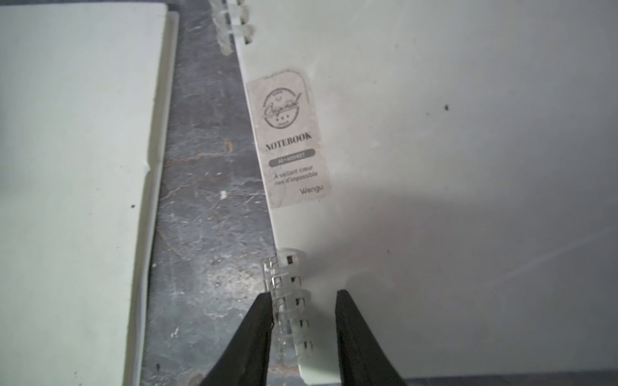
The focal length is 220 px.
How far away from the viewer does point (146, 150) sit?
12.5cm

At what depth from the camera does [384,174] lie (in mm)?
96

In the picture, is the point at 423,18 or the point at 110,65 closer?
the point at 423,18

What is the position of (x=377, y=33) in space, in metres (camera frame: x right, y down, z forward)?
(0.033, -0.064, 0.096)

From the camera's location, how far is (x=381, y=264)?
9.5cm

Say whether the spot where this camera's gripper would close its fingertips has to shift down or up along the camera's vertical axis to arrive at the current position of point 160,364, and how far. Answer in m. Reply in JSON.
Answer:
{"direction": "down", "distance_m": 0.044}

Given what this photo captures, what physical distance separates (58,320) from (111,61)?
0.153m

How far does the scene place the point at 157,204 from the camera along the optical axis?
0.124 metres

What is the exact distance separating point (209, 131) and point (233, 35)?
4.9 cm

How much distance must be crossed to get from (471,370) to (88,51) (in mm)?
254

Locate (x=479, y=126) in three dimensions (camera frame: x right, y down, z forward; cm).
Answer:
(7.2, -2.3, 8.9)

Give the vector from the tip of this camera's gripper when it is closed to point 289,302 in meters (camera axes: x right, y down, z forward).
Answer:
(-0.008, 0.001, 0.009)

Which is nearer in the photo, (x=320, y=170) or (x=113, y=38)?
(x=320, y=170)

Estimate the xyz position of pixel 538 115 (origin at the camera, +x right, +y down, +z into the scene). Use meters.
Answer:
(0.092, -0.026, 0.085)

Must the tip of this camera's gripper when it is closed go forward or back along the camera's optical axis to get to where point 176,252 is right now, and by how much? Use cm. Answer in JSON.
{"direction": "forward", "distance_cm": 2.6}

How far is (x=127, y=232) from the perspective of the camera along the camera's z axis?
12.7 centimetres

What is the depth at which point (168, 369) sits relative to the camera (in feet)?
0.400

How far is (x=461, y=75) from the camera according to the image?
0.296 ft

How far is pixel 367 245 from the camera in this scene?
0.317 ft

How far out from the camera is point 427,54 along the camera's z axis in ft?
0.304

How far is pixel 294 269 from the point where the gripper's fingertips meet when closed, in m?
0.017

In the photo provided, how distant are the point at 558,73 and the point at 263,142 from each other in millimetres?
123

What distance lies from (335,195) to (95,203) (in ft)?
0.475

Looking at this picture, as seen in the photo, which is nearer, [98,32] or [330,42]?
[330,42]

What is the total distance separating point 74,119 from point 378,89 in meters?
0.180
